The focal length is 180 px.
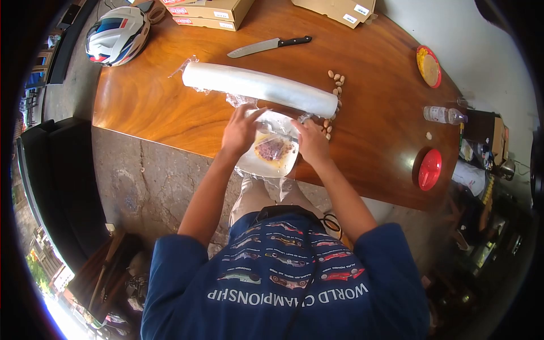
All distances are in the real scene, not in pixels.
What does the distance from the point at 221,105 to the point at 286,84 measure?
0.240 m

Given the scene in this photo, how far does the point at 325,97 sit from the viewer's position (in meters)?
0.512

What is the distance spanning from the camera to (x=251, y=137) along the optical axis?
1.526 ft

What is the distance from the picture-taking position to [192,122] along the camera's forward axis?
568 millimetres

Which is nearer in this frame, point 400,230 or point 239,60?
point 400,230

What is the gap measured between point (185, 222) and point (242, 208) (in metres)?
0.313

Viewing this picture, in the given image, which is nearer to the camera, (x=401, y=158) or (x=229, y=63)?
(x=229, y=63)

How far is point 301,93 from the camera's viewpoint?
50.0 cm

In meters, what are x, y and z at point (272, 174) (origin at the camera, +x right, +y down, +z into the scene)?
(-0.025, 0.014, 0.645)

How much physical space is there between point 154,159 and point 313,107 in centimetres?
160.4

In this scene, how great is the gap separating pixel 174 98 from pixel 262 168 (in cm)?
43.9

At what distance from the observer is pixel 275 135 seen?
0.602 meters

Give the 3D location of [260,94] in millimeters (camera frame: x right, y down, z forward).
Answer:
(-59, -236, 502)

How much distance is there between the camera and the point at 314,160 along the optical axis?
47.7 cm

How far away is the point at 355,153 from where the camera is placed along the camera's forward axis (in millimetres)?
671

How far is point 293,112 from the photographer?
576 millimetres

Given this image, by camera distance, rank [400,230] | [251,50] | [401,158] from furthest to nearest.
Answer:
1. [401,158]
2. [251,50]
3. [400,230]

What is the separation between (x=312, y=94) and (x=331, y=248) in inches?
17.12

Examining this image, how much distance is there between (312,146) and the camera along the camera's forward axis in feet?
1.581

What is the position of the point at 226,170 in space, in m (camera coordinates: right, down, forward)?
(-0.132, -0.001, 0.420)

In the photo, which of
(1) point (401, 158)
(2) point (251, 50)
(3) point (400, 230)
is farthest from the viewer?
(1) point (401, 158)

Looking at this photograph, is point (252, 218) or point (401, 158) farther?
point (401, 158)

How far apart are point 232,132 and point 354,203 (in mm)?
359
